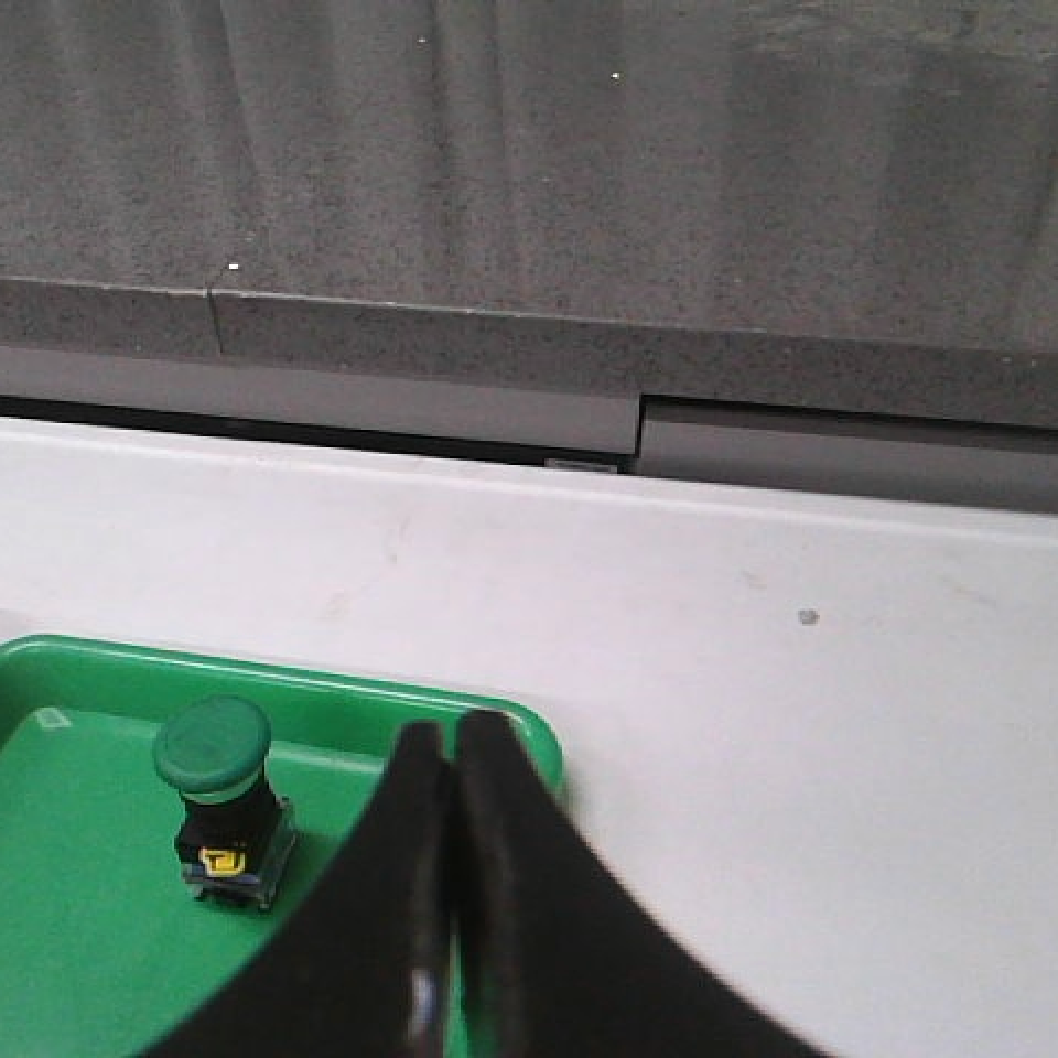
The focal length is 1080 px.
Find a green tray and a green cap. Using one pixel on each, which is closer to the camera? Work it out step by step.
Green tray: at (5, 913), depth: about 39.9 cm
Green cap: at (212, 748), depth: about 35.6 cm
Depths: 35.6 < 39.9
Answer: green cap
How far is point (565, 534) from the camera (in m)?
0.55
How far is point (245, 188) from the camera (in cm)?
65.5
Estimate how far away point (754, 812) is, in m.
0.42
